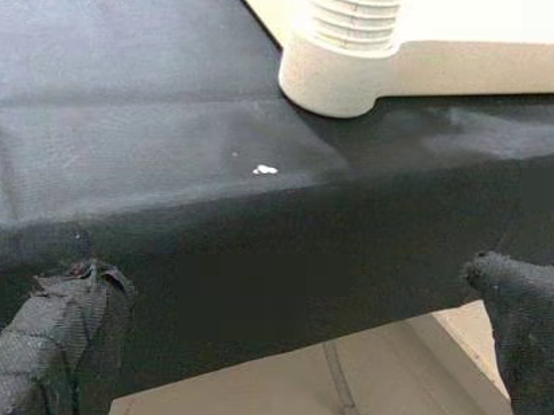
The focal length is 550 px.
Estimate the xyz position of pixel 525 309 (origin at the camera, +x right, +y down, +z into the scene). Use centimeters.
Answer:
(4.0, 1.7, 8.8)

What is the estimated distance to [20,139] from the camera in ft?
0.740

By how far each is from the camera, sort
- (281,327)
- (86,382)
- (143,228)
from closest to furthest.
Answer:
(86,382) → (143,228) → (281,327)

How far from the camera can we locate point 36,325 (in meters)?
0.075

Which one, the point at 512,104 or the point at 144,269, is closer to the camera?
the point at 144,269

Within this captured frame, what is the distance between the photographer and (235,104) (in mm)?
280

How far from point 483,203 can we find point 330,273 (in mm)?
98

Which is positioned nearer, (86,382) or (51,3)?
(86,382)

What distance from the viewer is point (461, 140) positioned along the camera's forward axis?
30.0 centimetres

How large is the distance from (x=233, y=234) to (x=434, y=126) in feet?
0.457

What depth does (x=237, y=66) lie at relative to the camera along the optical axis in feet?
1.014

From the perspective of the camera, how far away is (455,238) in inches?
12.17

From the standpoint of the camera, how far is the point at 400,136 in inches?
11.34

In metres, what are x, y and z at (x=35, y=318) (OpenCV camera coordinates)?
(-0.035, 0.016, 0.076)

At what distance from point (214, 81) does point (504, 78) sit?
0.582 ft

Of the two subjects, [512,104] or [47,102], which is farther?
[512,104]

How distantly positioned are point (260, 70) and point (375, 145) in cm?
8.2

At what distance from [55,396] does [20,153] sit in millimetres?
173

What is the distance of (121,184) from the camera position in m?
0.218

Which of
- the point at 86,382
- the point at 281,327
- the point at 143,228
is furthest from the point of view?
the point at 281,327

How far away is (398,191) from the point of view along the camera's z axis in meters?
0.267

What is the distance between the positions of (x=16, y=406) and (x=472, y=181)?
26.5cm

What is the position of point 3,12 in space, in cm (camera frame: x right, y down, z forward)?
(-15.1, -10.7, 30.0)
